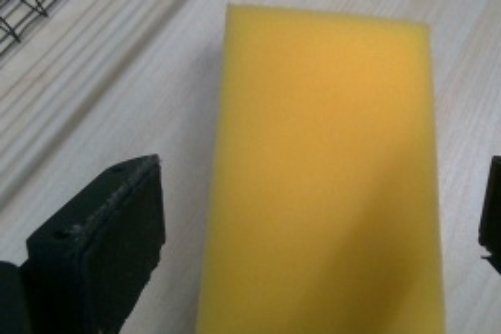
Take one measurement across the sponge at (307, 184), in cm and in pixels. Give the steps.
Real size: about 6.8 cm
Edge pixels: (213, 182), (436, 188)
Apparent size = sqrt((436 - 213)^2 + (188 - 182)^2) = 223 px
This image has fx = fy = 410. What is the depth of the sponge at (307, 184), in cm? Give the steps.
Depth = focal length * real size / apparent size = 410 * 6.8 / 223 = 12.5 cm
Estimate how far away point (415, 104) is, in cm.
13.3
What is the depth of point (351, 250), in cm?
11.6
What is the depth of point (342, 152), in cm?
12.5
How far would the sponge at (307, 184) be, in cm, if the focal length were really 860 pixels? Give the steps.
Depth = focal length * real size / apparent size = 860 * 6.8 / 223 = 26.2 cm
